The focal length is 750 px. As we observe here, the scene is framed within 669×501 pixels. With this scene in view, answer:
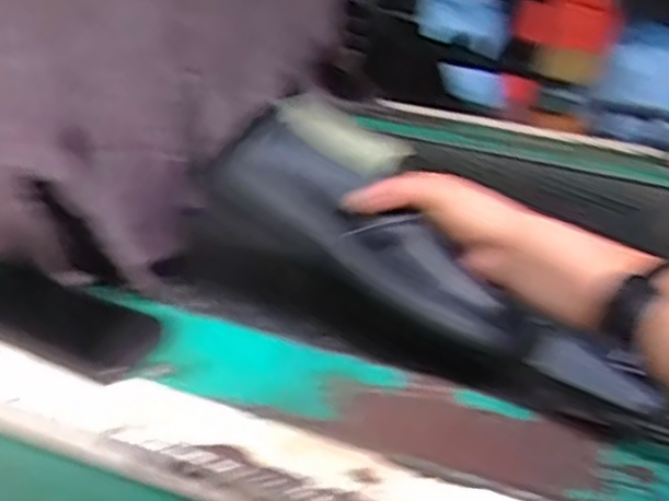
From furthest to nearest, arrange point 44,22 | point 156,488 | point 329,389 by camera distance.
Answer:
point 44,22 → point 329,389 → point 156,488

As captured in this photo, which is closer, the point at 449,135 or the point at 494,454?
the point at 494,454

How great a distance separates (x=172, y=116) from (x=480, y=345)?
1.277ft

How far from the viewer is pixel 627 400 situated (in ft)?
1.557

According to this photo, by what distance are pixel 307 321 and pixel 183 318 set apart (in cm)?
12.4

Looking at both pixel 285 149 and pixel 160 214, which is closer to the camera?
pixel 285 149

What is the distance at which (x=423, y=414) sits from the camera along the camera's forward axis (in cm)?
49.9

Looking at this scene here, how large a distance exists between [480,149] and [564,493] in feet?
2.732

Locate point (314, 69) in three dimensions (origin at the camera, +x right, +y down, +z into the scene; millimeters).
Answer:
(-31, -285, 1176)

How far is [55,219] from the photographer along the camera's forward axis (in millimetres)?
548

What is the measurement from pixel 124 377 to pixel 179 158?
30.9 centimetres

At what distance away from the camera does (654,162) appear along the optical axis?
1.239 meters

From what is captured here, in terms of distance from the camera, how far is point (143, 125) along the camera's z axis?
2.289 ft

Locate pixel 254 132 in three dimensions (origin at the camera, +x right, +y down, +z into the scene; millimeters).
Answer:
(-64, -94, 594)

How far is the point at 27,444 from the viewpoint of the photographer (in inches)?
18.67

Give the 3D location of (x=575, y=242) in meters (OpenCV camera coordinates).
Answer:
(0.167, -0.006, 0.533)

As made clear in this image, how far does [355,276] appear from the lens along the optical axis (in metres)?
0.565

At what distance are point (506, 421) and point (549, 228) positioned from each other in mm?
139

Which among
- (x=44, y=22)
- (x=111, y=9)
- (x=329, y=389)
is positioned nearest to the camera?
(x=329, y=389)

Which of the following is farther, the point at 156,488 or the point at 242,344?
the point at 242,344

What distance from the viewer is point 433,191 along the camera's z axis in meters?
0.555

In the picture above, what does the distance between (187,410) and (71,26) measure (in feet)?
1.087

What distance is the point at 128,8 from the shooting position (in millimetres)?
673
